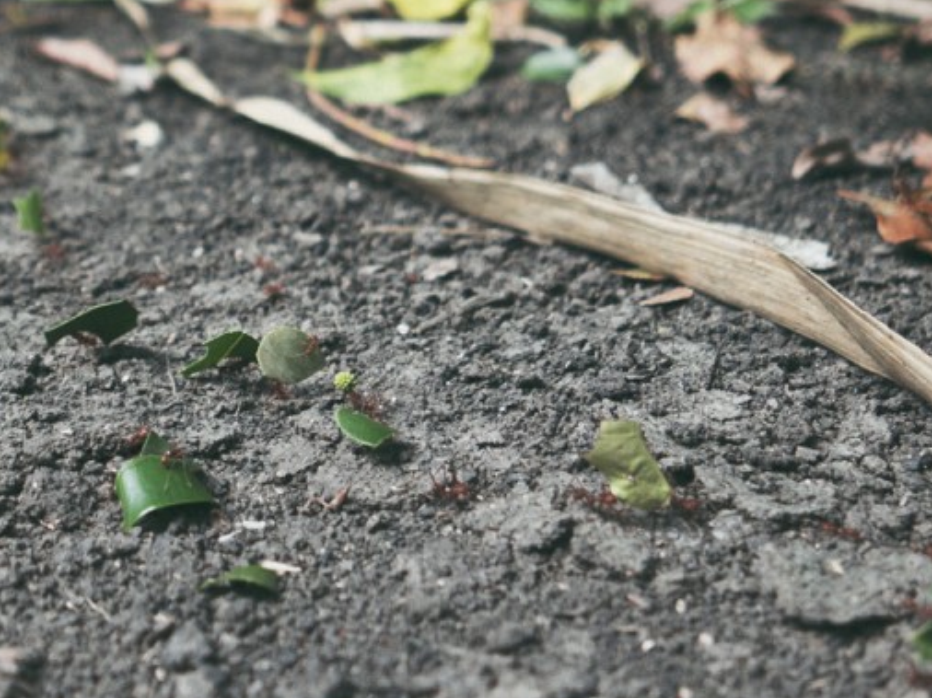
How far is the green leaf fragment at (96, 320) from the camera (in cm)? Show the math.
Opposite edges: (44, 343), (139, 314)
Actual size ~ 2.0 cm
Apparent size = sqrt((139 - 44)**2 + (343 - 314)**2) = 99 px
Focal length ~ 2020 px
Depth = focal length * actual size / apparent size = 2020 * 2.0 / 99 = 40.8 cm
